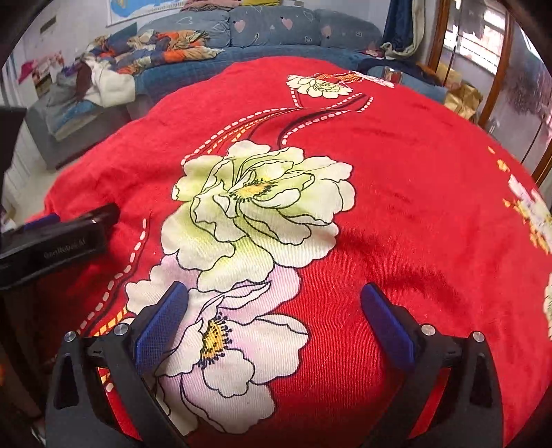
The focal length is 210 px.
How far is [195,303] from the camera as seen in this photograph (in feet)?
0.28

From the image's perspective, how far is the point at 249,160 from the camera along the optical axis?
132 millimetres

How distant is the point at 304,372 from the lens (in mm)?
66

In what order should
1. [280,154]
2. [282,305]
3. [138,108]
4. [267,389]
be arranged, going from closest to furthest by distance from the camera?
[267,389]
[282,305]
[280,154]
[138,108]

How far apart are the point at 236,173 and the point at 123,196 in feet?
0.29

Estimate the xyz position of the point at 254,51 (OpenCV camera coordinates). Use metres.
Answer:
(-0.146, -1.280, 1.159)

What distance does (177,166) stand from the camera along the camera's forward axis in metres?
0.13

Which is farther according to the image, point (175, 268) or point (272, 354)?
point (175, 268)

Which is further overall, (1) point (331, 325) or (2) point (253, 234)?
(2) point (253, 234)

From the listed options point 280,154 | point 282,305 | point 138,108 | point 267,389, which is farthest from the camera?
point 138,108

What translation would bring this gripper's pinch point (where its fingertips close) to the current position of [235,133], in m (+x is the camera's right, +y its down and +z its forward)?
(-0.032, -0.110, 0.026)

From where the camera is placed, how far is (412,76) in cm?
111.6

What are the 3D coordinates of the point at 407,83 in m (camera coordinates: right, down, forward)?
(0.967, -1.036, 1.049)

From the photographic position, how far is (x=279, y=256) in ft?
0.31

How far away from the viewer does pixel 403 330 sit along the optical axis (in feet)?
0.20

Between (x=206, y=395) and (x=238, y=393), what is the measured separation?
13 millimetres

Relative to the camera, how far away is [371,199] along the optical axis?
0.11 meters

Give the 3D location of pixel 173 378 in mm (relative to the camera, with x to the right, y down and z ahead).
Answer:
(-41, 62, 63)

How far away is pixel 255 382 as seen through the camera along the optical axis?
6.4 cm

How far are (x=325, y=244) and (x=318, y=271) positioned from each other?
0.01m

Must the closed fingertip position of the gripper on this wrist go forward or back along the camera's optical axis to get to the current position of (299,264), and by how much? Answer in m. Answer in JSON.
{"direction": "back", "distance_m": 0.036}

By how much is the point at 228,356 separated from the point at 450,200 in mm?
187

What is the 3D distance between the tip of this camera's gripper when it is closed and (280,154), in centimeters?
8.4

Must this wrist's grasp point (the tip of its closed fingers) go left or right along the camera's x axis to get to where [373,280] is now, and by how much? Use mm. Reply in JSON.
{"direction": "right", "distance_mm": 46}

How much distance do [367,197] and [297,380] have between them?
0.329 feet

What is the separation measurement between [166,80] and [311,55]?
1149 mm
